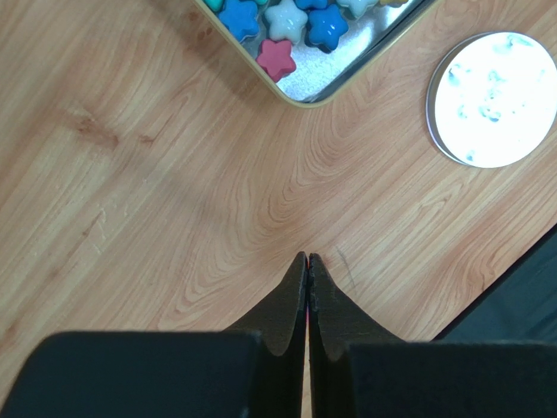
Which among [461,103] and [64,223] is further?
[64,223]

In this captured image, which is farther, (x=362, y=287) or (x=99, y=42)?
(x=362, y=287)

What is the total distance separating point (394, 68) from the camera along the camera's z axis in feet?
0.786

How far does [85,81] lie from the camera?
238 millimetres

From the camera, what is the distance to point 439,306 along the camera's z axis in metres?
0.292

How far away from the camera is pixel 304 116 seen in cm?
24.7

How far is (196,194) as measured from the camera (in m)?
0.261

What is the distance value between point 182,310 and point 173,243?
0.171ft

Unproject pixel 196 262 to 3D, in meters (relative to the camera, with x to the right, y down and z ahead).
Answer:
(-0.057, 0.037, 0.275)

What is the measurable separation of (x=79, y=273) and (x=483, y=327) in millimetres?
304

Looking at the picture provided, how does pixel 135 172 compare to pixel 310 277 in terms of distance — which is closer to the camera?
pixel 310 277

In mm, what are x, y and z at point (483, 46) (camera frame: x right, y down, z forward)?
(125, -99, 227)

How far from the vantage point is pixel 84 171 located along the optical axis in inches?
10.01

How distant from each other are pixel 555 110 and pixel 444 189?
0.086m

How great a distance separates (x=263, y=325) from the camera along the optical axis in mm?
81

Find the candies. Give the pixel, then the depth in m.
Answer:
(286, 21), 0.216 m

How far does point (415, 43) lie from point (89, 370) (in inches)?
10.02

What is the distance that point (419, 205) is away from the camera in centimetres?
26.7
